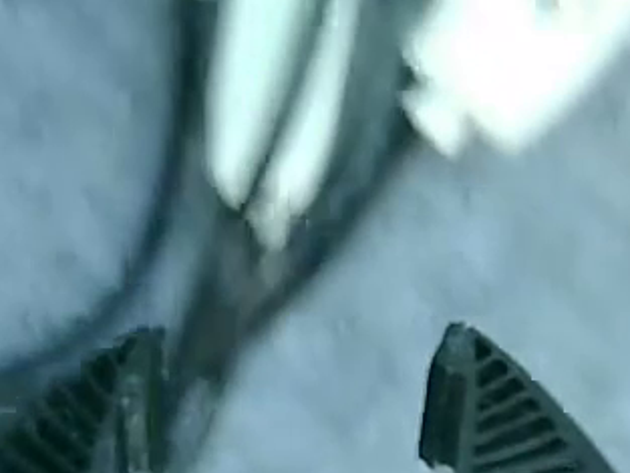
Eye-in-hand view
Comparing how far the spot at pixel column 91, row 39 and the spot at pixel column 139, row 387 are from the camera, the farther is the spot at pixel column 91, row 39.
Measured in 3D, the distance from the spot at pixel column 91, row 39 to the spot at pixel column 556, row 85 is 9 cm.
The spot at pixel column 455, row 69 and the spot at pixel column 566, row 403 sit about 8 cm from each other.
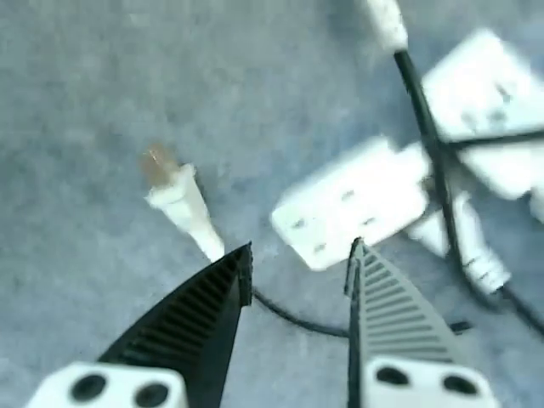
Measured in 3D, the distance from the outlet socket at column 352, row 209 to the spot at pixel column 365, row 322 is 6 cm.
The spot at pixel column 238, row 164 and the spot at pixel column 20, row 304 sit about 13 cm from each other.
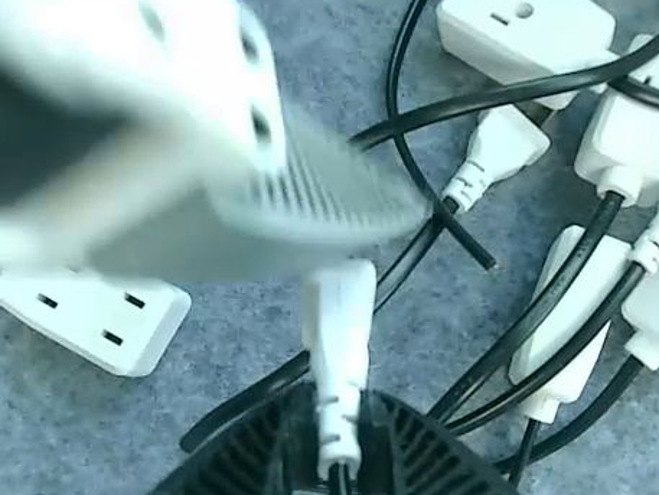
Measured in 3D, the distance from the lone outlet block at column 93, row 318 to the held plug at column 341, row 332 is 10 cm.
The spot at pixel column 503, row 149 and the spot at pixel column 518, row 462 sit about 10 cm from each other.
